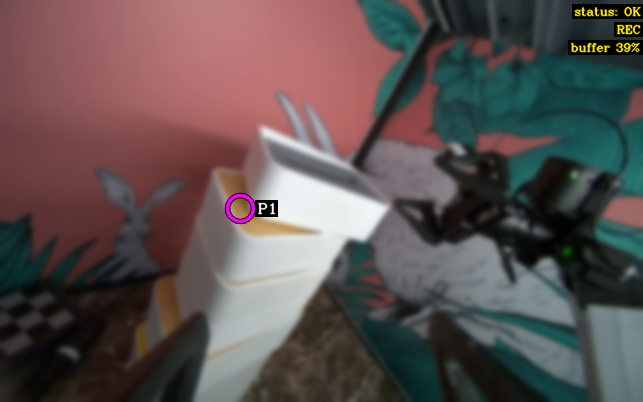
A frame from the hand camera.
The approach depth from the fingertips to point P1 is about 14.5 cm.
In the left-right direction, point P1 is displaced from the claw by 8.0 cm to the left.
